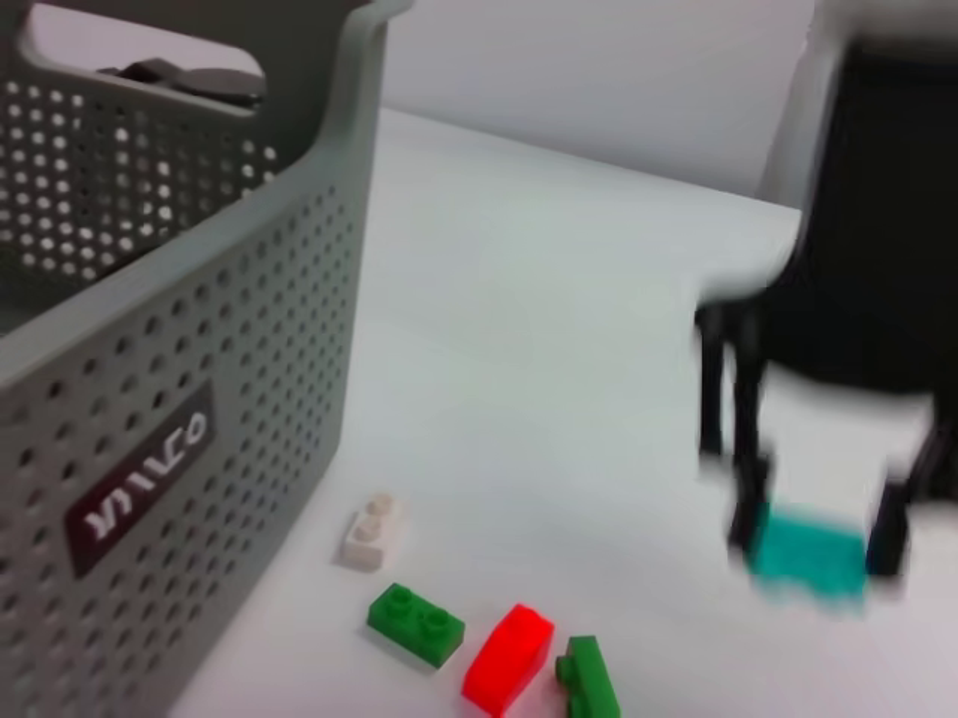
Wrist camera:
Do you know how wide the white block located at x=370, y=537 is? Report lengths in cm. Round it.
2 cm
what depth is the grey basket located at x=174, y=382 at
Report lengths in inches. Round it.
9 in
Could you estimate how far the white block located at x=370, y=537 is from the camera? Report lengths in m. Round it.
0.35 m
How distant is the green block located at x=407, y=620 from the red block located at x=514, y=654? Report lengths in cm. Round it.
4 cm
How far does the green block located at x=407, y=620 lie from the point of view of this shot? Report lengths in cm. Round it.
32 cm
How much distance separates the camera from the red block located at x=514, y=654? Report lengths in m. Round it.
0.30 m
